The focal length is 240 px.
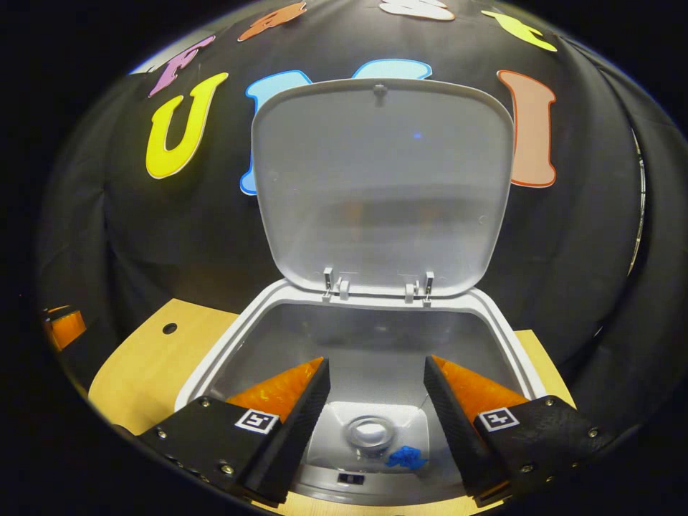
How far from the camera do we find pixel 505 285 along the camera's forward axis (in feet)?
1.306

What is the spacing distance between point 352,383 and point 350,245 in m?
0.231

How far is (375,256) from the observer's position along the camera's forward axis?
0.180 metres

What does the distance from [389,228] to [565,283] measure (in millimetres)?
531

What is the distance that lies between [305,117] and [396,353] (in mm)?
265

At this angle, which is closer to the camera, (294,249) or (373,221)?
(373,221)

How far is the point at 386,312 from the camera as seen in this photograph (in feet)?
0.648

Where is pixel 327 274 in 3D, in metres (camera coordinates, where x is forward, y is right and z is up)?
(0.195, -0.014, -0.016)

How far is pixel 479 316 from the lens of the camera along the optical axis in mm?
159

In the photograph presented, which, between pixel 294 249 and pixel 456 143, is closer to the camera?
pixel 456 143

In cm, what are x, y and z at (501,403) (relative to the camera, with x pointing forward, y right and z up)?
(6.5, 6.9, -7.7)

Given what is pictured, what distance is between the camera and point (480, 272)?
0.164 metres

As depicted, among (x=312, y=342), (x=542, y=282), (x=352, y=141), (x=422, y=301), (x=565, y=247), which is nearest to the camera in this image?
(x=352, y=141)

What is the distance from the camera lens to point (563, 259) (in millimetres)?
334

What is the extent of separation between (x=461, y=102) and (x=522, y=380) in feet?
0.656

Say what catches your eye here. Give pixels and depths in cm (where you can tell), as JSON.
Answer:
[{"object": "blue crumpled scrap", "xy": [405, 456]}, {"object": "pop can", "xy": [369, 433]}, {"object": "grey bin", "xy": [231, 344], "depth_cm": 13.5}]

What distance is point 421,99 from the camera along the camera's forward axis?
107mm

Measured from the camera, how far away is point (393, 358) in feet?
0.769
